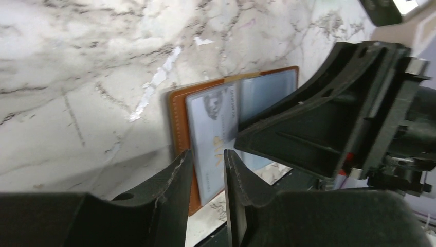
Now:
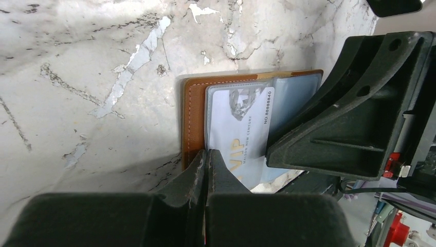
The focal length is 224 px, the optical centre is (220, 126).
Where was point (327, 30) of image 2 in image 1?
[297, 52]
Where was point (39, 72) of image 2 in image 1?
[94, 88]
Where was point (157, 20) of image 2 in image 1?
[172, 49]
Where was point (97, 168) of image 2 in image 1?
[127, 162]
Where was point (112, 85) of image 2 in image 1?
[140, 97]
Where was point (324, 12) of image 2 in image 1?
[293, 39]
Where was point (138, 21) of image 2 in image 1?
[159, 50]
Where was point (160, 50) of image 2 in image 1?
[173, 71]
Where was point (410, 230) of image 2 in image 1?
hidden
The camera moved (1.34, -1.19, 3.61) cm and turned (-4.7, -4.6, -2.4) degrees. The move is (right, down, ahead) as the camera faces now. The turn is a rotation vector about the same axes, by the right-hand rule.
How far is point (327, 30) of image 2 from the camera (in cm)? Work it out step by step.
Match in image 1: (297, 52)
Lens distortion: small
With the camera's turn undone = (297, 52) rotated by (4.7, 4.6, 2.4) degrees = (324, 32)
Shift in x = 324 - 327 = -3 px, too small to triangulate
Depth by eye ≈ 22.3 cm
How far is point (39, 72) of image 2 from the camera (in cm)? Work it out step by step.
Match in image 1: (94, 88)
Lens distortion: small
With the camera's turn undone = (94, 88) rotated by (4.7, 4.6, 2.4) degrees = (117, 66)
Shift in x = 117 - 39 = 78 px
Pixels from centre = 117 - 220 = -103 px
Depth = (focal length × move right - pixels from centre × move ahead) / shift = (224 × 1.34 - (-103) × 3.61) / 78 = (300.16 - (-371.83)) / 78 = 671.99 / 78 = 8.6 cm
